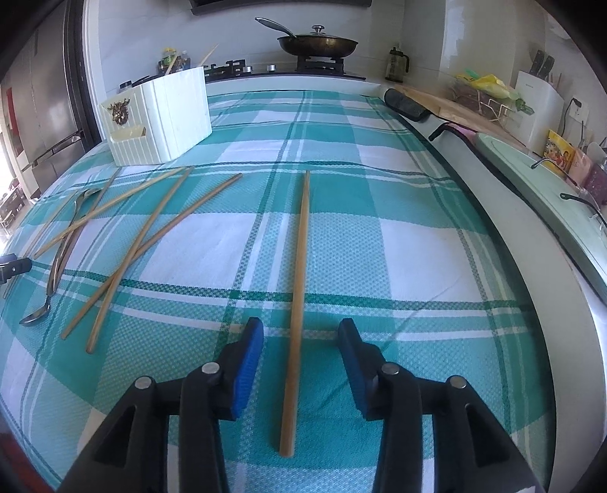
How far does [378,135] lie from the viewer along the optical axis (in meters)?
0.32

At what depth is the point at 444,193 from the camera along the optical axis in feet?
0.70

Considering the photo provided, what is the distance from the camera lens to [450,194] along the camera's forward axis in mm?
213

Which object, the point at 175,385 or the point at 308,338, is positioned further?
the point at 308,338

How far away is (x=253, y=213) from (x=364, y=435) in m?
0.17

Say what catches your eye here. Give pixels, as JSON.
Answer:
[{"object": "pan", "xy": [316, 46]}, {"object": "knife block", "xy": [539, 99]}, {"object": "sink cover", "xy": [531, 181]}]

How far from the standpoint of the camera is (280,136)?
30.6 centimetres

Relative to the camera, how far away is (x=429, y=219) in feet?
0.61

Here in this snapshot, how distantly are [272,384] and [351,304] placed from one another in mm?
65

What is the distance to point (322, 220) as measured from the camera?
0.18 m

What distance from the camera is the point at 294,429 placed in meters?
0.09

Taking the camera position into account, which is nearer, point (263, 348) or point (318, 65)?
point (263, 348)

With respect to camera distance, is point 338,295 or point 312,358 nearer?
point 312,358

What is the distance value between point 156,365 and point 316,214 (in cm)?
16.0

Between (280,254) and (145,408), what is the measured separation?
0.413 ft

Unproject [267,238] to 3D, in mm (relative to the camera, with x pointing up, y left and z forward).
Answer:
(18, 23, 170)

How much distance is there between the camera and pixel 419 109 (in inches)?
11.91

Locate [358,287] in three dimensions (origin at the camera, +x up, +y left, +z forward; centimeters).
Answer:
(-1.6, -3.7, 14.3)
